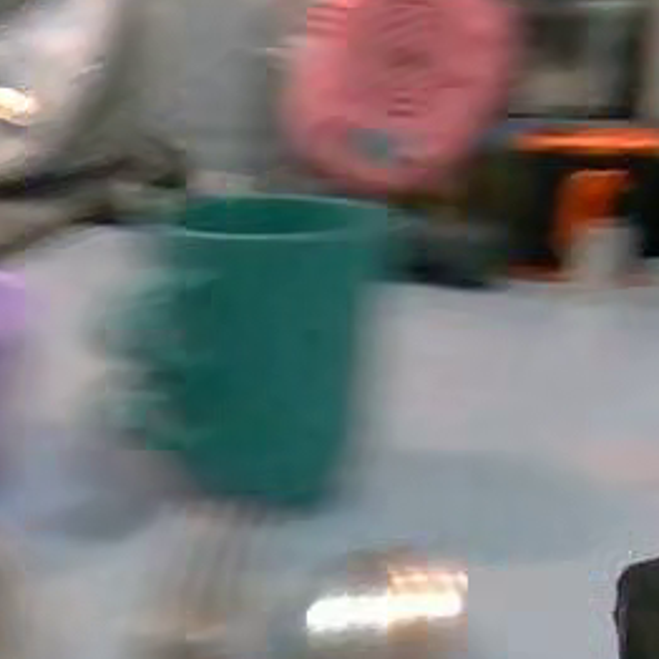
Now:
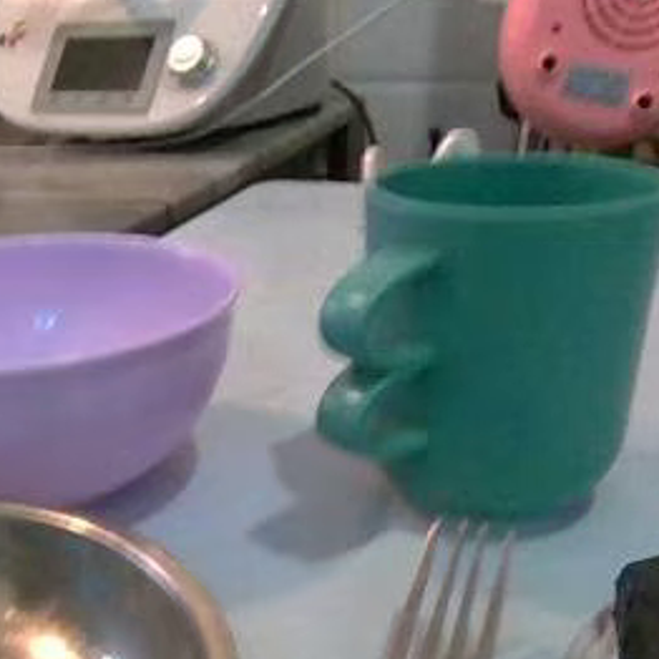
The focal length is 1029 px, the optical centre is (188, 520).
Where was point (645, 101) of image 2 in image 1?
[416, 160]
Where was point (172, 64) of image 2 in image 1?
out of view
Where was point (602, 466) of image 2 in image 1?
[349, 456]
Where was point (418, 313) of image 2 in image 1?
[186, 322]
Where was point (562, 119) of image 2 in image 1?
[344, 174]
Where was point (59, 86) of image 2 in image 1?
out of view
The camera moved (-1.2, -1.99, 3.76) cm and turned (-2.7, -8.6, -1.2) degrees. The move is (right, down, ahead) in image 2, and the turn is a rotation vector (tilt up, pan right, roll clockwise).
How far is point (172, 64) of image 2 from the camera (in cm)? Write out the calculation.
In image 1: out of view, so can't triangulate
Estimated depth ≈ 79.1 cm
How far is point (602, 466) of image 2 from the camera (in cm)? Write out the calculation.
In image 1: (349, 456)
Lens distortion: small
Without the rotation = (349, 456) rotated by (2.7, 8.6, 1.2) degrees = (515, 409)
Shift in x = 515 - 602 = -87 px
Pixels from centre = 515 - 188 = 327 px
Depth = (focal length * move right - pixels from centre * move ahead) / shift = (1029 * (-1.2) - 327 * 3.76) / (-87) = (-1234.8 - 1229.52) / (-87) = -2464.32 / (-87) = 28.3 cm
